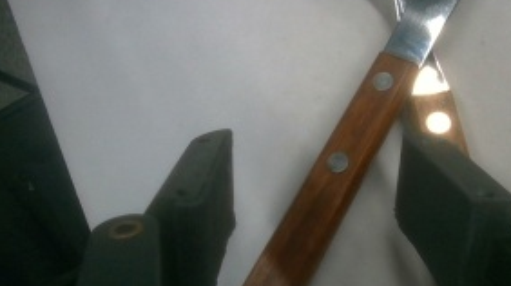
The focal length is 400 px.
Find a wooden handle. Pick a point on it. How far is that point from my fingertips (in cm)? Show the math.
Where the fingertips would meet: pixel (311, 155), depth ≈ 11.2 cm
Wooden handle: pixel (296, 248), depth ≈ 10.6 cm
Ahead = object depth − fingertip depth = 10.6 − 11.2 = -0.6 cm
Right of the fingertips ≈ -0.5 cm
Down from the fingertips ≈ 2.5 cm
Distance = √(ahead² + right² + down²) = √((-0.6)² + (-0.5)² + 2.5²) = 2.6 cm
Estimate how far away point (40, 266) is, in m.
0.174
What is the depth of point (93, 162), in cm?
13.8
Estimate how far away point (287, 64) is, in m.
0.137
